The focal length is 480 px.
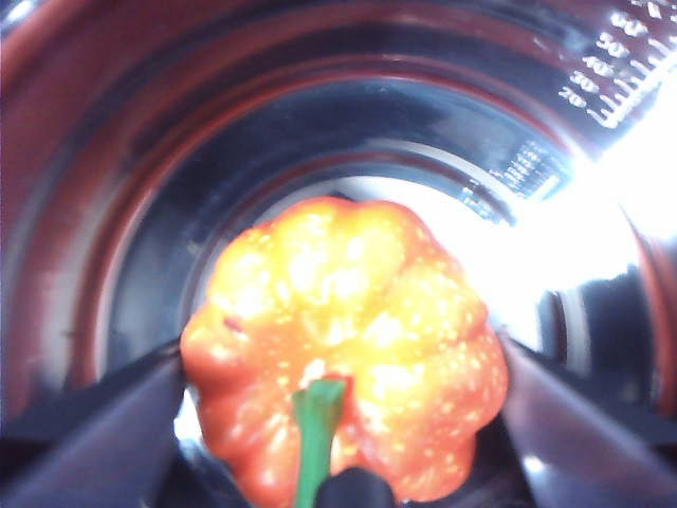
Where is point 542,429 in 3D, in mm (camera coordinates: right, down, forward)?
(45, 41, 112)

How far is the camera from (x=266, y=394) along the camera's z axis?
0.109 meters

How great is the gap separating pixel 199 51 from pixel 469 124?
8.9 cm

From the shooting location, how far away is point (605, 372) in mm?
151

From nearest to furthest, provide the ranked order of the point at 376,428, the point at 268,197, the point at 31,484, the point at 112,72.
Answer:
the point at 31,484 < the point at 376,428 < the point at 112,72 < the point at 268,197

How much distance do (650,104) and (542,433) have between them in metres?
0.087

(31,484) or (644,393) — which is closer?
(31,484)

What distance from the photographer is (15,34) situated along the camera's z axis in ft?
0.351

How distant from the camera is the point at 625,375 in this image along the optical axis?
0.479 ft

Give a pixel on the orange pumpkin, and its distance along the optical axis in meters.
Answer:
(349,361), 0.103 meters

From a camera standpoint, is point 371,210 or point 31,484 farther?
point 371,210

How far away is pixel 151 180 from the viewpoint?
161mm

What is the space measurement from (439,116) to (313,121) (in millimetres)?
44

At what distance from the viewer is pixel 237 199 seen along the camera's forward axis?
0.592ft

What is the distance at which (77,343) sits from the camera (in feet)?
0.500

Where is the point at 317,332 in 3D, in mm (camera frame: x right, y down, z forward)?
(-6, 17, 103)

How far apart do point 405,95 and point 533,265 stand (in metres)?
0.076

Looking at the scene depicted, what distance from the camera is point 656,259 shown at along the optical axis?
0.138m
